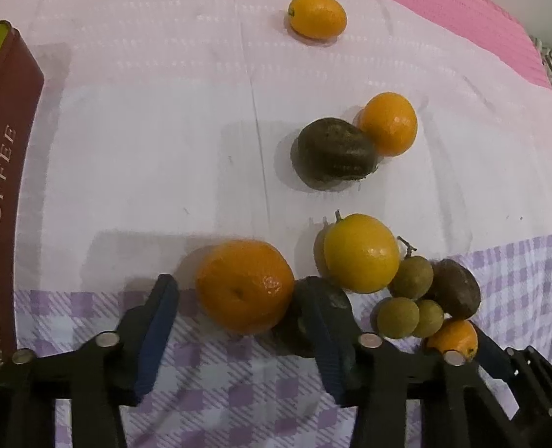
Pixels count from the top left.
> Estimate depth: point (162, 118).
It's roughly 146 mm from the lens.
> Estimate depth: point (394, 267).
It's roughly 140 mm from the lens.
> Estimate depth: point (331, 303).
It's roughly 102 mm from the lens.
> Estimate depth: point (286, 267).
It's roughly 127 mm from the lens.
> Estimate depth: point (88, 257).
It's roughly 125 mm from the lens.
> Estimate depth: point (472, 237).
It's roughly 200 mm from the lens.
